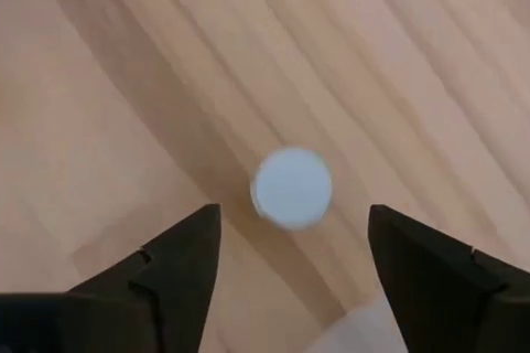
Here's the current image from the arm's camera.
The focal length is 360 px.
Check whether the white-capped bottle located at column 290, row 189 measures more than 40 millimetres from side to side. Write 1 for yes and 0 for no.
Answer:
0
Can you tell how far the white-capped bottle located at column 290, row 189 is from the camera in millimeters? A rough figure will do. Reply in plain English.
Answer:
I'd estimate 117 millimetres.
